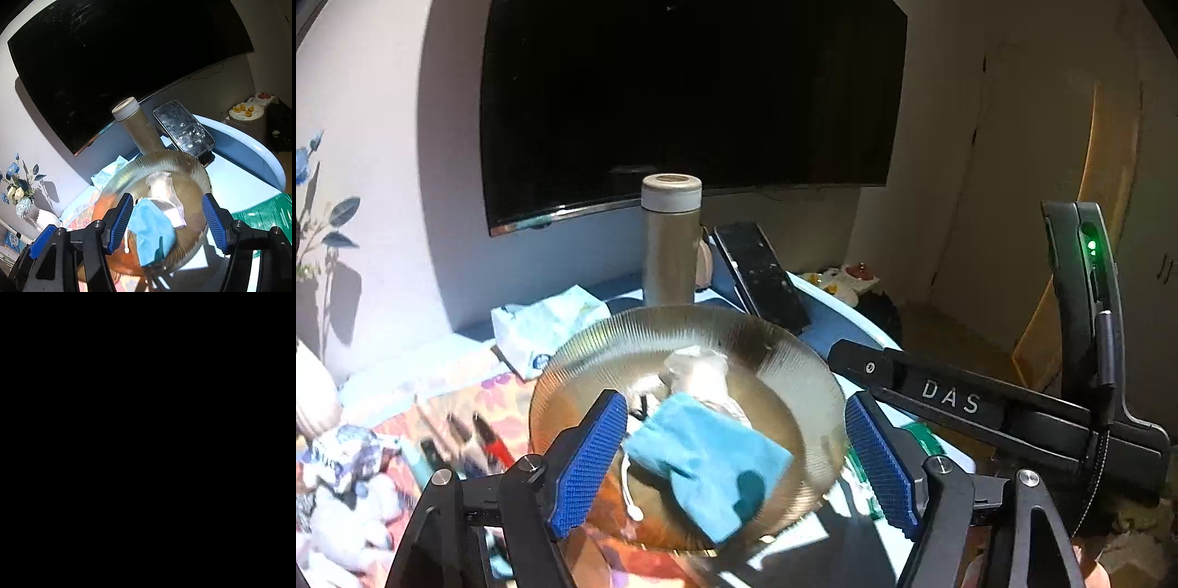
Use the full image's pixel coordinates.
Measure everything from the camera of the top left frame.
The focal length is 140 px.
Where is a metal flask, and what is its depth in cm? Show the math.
Pixel: (140, 126)
Opposite edges: (129, 135), (149, 121)
Size in pixels = √((149 - 129)² + (135 - 121)²) = 24 px
Physical size ≈ 6.3 cm
Depth = focal length · physical size / size in pixels = 140 · 6.3 / 24 = 36.8 cm
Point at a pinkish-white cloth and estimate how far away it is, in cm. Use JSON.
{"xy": [178, 216], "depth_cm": 24.9}
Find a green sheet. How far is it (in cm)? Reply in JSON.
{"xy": [273, 216], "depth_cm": 16.4}
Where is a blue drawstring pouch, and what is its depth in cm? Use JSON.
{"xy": [153, 228], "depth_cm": 22.7}
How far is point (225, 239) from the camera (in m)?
0.07
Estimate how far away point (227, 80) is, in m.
0.60
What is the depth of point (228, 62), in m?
0.55
